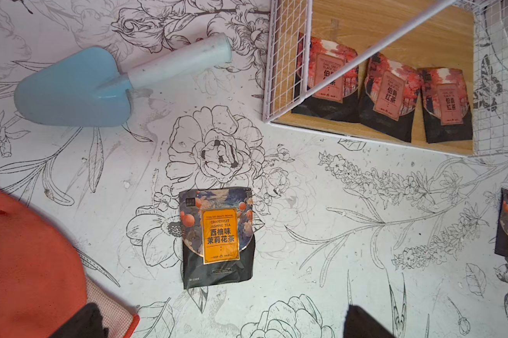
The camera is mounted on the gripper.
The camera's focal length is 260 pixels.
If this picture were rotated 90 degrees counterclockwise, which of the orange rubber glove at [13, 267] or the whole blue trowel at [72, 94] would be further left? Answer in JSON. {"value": "the whole blue trowel"}
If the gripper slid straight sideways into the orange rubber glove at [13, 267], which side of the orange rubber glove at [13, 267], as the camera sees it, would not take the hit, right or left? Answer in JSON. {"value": "left"}
